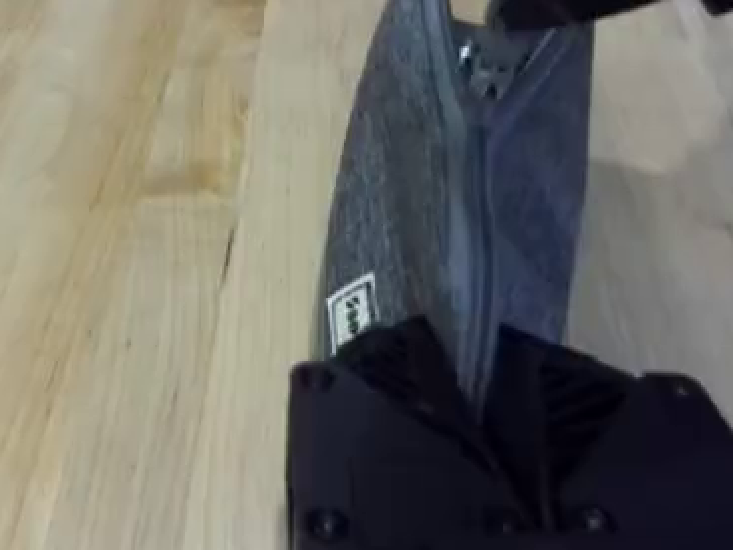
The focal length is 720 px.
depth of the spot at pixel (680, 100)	37.6 cm
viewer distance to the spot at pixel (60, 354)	26.9 cm
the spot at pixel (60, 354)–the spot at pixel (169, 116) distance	14.2 cm
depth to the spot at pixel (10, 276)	29.0 cm
